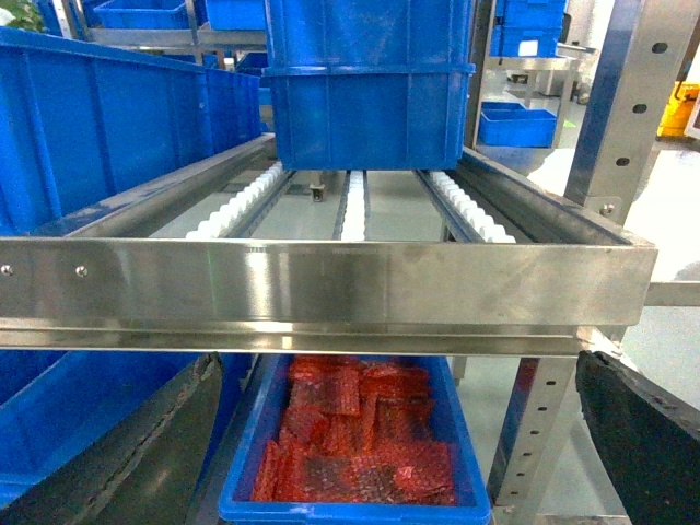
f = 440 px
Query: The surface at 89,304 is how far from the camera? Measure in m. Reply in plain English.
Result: 0.345 meters.
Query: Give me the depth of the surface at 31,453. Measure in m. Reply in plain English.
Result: Roughly 0.767 meters from the viewpoint.
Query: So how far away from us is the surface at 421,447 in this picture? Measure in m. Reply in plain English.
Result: It's roughly 0.734 meters from the lens.
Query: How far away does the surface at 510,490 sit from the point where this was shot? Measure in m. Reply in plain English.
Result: 0.688 meters or so.
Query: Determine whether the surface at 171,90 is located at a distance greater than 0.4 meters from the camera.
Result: yes
